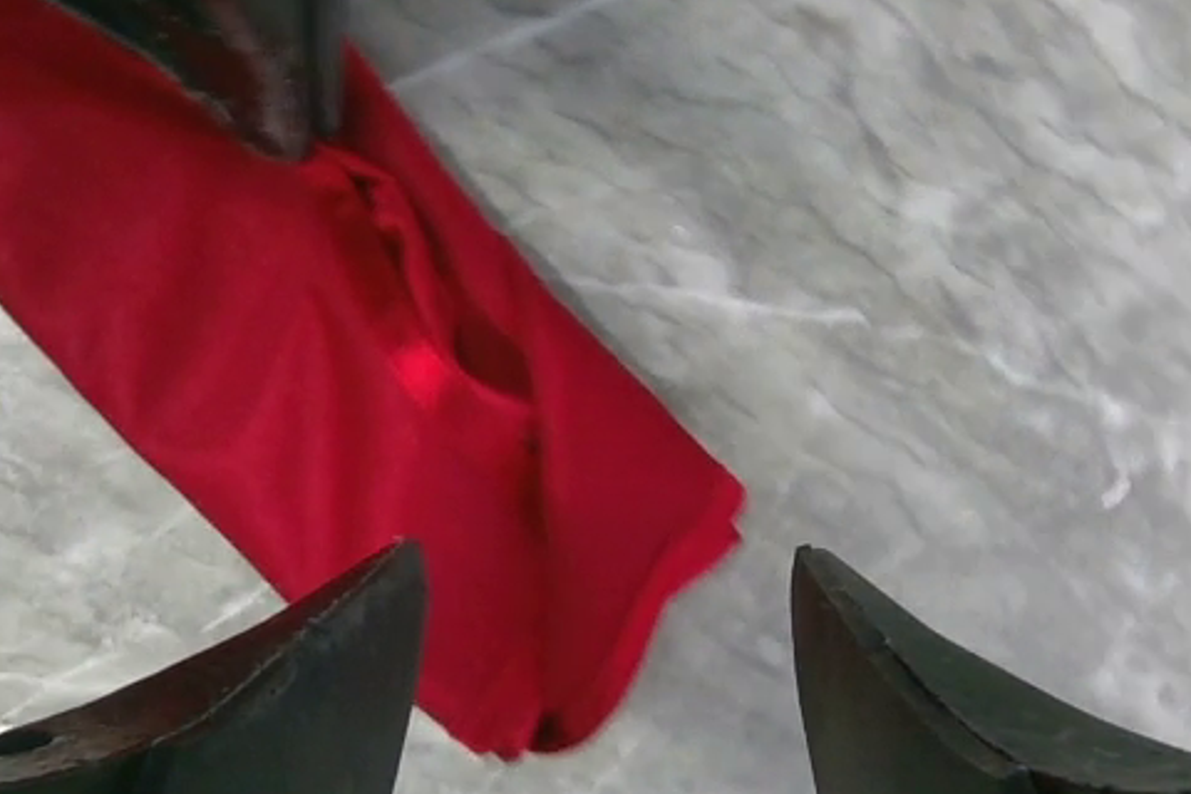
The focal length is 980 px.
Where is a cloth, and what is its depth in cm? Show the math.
Location: (316, 341)
Endpoints: (100, 410), (404, 118)
Span in pixels = √((404 − 100)² + (410 − 118)²) = 422 px
True span ≈ 8.1 cm
Depth = focal length × true span / span in pixels = 980 × 8.1 / 422 = 18.8 cm
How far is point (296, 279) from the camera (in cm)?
18.5
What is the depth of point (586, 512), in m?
0.196
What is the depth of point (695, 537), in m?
0.207
